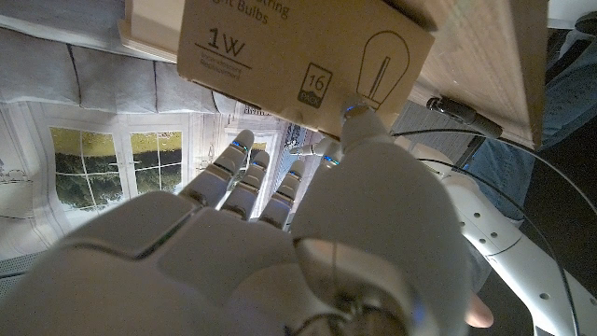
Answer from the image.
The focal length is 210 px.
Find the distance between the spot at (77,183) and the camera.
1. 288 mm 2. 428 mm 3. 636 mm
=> 3. 636 mm
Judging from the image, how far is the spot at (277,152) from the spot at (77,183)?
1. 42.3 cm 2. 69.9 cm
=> 2. 69.9 cm
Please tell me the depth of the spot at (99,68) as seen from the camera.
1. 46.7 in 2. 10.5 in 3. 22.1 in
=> 3. 22.1 in
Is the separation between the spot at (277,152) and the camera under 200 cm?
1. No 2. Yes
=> 2. Yes
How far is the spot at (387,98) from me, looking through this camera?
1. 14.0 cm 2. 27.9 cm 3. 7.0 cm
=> 1. 14.0 cm
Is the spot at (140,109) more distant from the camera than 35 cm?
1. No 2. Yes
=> 2. Yes
